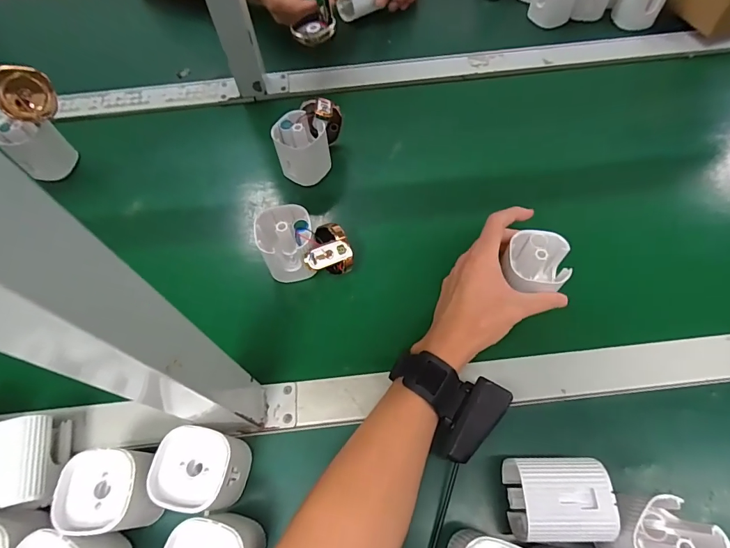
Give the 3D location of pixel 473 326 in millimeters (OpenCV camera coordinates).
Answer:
(92, 45, 348)

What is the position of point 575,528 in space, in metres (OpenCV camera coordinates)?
(0.143, 0.173, 0.279)

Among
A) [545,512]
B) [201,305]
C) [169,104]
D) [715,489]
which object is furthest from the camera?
[169,104]

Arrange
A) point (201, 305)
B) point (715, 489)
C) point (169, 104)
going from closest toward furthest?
point (715, 489) < point (201, 305) < point (169, 104)

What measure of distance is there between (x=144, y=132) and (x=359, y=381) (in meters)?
0.476

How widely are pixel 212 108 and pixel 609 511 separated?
635mm

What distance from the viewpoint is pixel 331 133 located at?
1.657 feet

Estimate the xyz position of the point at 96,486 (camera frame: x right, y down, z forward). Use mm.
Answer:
(-197, 156, 301)

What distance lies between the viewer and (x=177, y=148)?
0.614 m

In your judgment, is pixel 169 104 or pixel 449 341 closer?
pixel 449 341

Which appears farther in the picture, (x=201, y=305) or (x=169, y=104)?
(x=169, y=104)

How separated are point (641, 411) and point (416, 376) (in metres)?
0.209

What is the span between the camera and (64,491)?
29.5cm

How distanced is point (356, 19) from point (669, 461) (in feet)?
2.275

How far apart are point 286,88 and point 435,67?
21.5cm

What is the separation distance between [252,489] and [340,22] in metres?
0.661

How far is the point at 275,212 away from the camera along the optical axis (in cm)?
42.2

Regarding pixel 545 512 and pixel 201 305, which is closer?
pixel 545 512

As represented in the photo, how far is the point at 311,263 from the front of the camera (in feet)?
1.250

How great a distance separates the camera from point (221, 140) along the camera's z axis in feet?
2.019

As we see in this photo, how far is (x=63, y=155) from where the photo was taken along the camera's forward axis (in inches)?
20.42

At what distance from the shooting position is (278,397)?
0.376 metres

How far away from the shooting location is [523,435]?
371 mm
